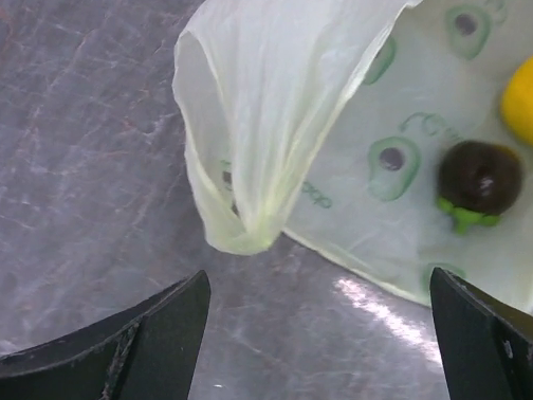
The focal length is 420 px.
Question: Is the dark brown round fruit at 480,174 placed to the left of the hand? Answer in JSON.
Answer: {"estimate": false}

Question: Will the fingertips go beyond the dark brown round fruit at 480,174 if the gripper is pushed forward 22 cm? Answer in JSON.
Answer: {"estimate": true}

